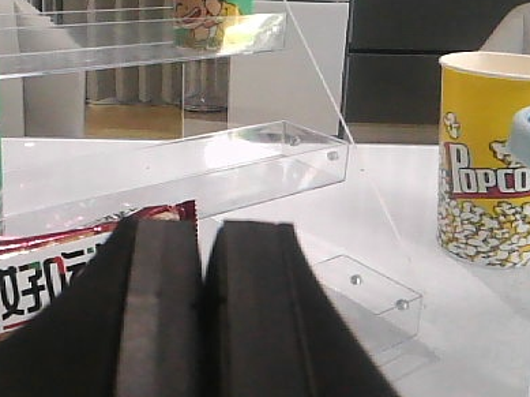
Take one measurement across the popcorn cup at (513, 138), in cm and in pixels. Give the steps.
Physical size ~ 19.4 cm
Endpoints: (511, 267), (515, 55)
Apparent size = sqrt((515 - 511)**2 + (267 - 55)**2) = 212 px
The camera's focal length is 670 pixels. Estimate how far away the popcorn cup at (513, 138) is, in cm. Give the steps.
Distance from the camera = focal length * physical size / apparent size = 670 * 19.4 / 212 = 61.3 cm
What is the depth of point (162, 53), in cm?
50.4
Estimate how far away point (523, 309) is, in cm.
53.4
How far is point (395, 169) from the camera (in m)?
0.856
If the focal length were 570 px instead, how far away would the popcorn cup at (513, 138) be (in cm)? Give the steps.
Distance from the camera = focal length * physical size / apparent size = 570 * 19.4 / 212 = 52.2 cm
